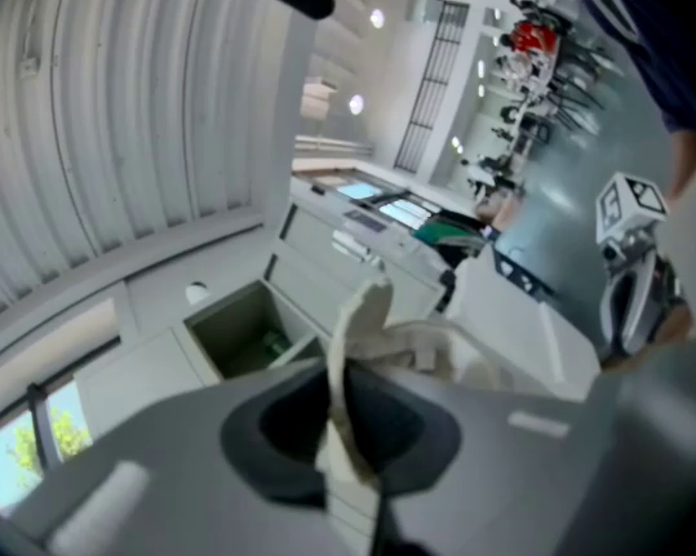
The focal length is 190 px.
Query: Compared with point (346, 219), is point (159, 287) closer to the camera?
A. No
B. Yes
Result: B
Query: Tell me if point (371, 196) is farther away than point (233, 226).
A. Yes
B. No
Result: A
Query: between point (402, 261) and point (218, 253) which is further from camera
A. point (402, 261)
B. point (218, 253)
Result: B
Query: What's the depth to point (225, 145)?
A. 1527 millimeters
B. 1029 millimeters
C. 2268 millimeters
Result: B
